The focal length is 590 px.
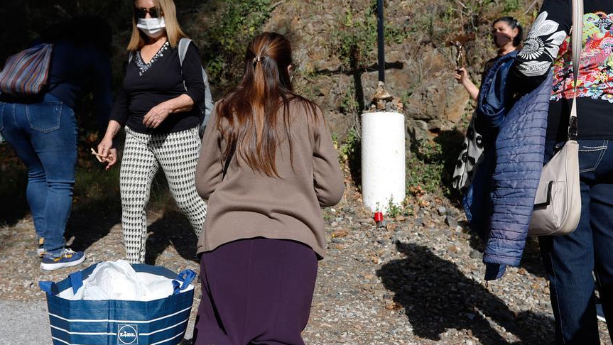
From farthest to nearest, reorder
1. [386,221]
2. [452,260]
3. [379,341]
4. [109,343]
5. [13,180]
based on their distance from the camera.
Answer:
[13,180], [386,221], [452,260], [379,341], [109,343]

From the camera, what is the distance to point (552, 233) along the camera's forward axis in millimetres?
2619

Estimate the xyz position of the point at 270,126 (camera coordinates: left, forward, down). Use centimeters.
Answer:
(17, 278, -22)

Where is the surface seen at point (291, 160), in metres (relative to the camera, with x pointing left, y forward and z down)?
(0.07, 2.80, -0.06)

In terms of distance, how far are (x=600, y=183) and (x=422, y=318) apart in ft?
5.54

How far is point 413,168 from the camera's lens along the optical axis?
708cm

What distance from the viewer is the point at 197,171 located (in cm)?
299

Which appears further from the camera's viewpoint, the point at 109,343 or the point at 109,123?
the point at 109,123

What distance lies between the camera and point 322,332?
3810 mm

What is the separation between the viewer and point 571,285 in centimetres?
281

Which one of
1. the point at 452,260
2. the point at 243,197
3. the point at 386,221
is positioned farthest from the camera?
the point at 386,221

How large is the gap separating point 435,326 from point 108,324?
2363 mm

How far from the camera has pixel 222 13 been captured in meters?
9.28

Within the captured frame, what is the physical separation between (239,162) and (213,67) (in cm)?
629

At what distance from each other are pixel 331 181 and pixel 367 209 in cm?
368

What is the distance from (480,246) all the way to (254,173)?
11.5ft

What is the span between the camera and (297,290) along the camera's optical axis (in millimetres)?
2718

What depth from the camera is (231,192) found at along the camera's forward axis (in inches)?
111

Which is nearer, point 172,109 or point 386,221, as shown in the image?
point 172,109

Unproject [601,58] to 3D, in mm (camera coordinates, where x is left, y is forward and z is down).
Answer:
(-1332, 2713, -515)

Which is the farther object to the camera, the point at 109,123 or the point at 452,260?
the point at 452,260

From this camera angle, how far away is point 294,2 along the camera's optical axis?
8869mm

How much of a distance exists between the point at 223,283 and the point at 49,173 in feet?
8.34
